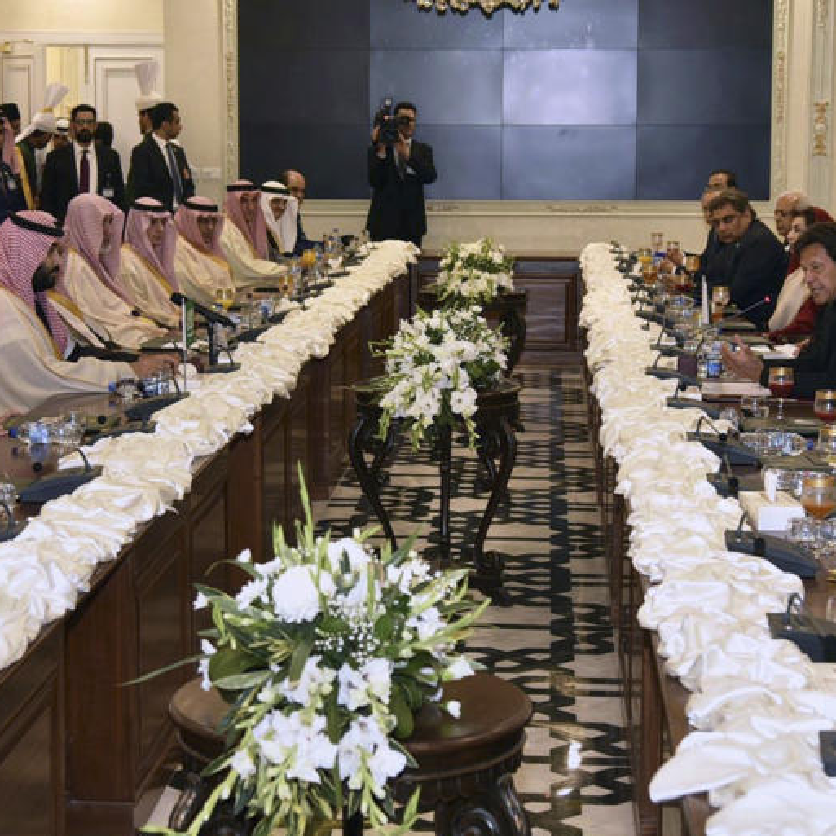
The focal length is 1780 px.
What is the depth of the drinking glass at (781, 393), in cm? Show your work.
Opposite edges: (780, 364), (780, 422)
True size ≈ 19.0 cm
Apparent size = 422 - 364 = 58 px
Depth = focal length · true size / apparent size = 1780 · 19.0 / 58 = 583.1 cm
